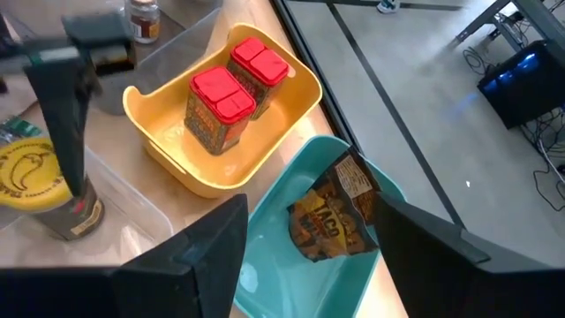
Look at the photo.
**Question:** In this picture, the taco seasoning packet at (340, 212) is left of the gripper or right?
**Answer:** Right, judging by the image.

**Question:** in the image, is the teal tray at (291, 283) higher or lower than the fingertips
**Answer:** The teal tray at (291, 283) is lower in the image.

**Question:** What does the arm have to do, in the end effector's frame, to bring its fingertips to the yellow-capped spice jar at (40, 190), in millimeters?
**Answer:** The gripper should go 162 millimeters to the left, 26 millimeters down and 63 millimeters forward.

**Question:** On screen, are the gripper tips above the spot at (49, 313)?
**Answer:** Yes.

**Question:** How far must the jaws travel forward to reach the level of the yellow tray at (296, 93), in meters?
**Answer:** Approximately 0.300 meters.

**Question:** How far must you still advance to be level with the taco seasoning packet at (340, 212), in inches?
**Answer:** Still 5.2 inches.

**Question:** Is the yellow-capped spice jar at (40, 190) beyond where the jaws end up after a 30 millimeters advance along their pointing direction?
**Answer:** yes

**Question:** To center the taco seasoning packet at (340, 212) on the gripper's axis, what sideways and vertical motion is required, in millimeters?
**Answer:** The alignment correction needed for the taco seasoning packet at (340, 212) in the gripper's own frame is 42 millimeters to the right and 83 millimeters down.

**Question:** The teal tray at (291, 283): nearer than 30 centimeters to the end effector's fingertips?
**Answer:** yes

